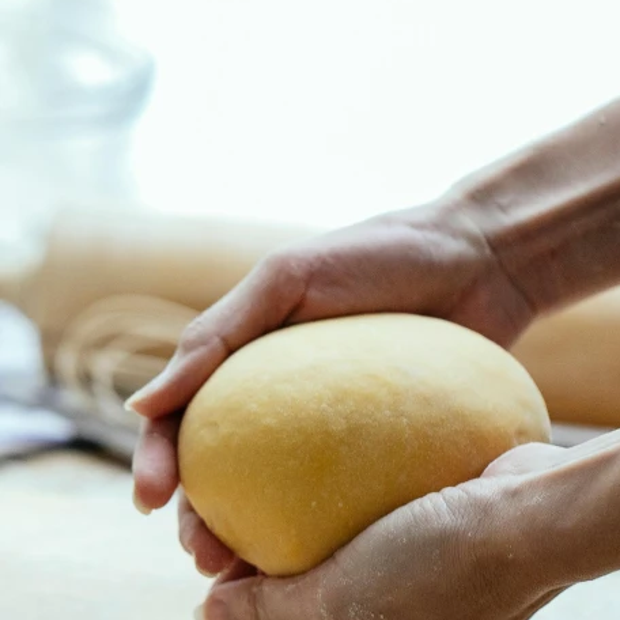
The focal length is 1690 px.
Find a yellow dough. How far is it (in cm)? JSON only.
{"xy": [346, 431], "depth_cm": 62.7}
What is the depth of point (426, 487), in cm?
63.0
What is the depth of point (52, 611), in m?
0.77
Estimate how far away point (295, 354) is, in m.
0.65
